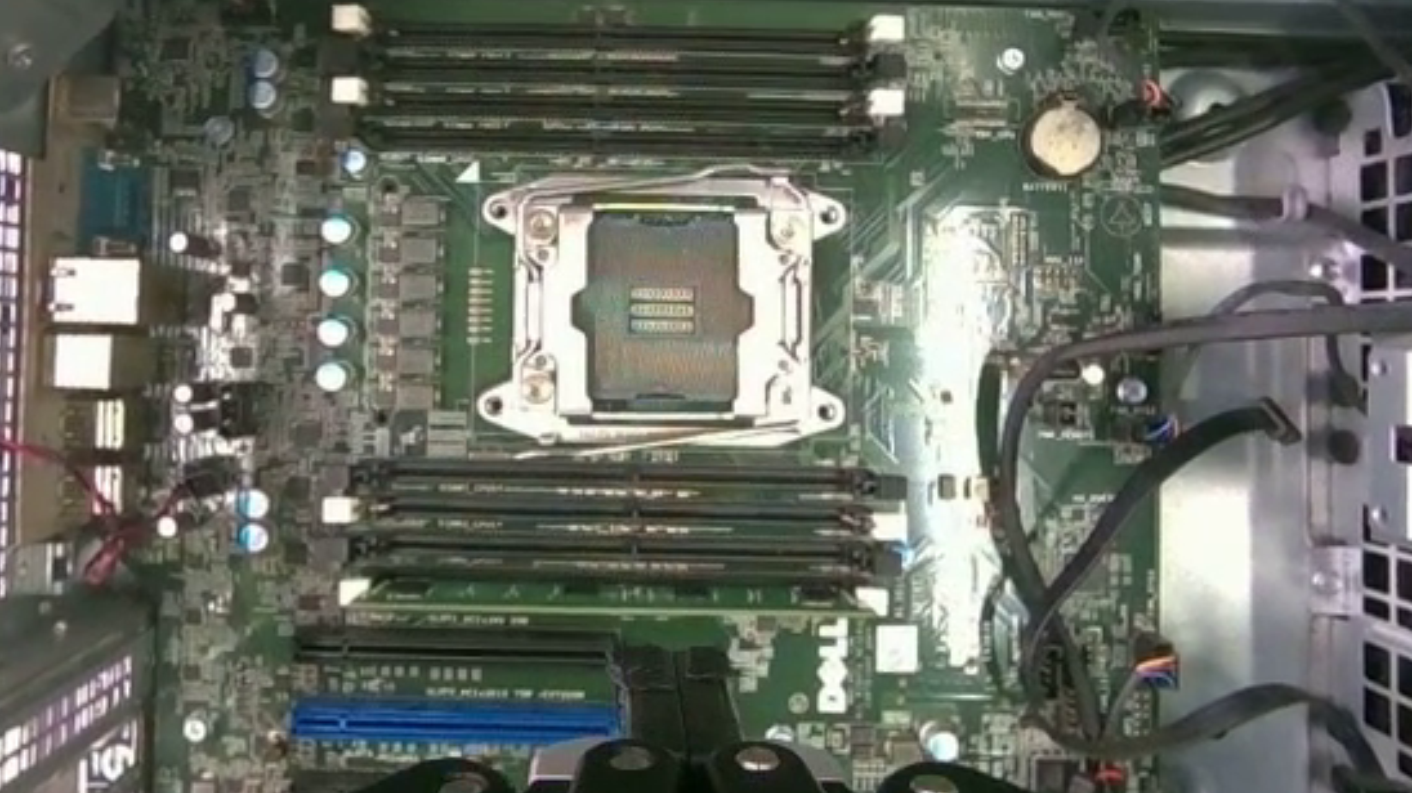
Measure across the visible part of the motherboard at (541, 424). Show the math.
True size ≈ 25.4 cm
Endpoints: (70, 432), (982, 418)
Size in pixels = √((982 - 70)² + (432 - 418)²) = 912 px
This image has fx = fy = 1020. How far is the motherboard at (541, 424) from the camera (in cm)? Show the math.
Depth = focal length · true size / size in pixels = 1020 · 25.4 / 912 = 28.4 cm
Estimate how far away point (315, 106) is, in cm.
29.5
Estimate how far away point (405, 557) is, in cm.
28.7
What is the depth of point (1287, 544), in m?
0.305
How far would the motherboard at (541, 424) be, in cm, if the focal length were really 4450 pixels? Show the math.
Depth = focal length · true size / size in pixels = 4450 · 25.4 / 912 = 123.9 cm
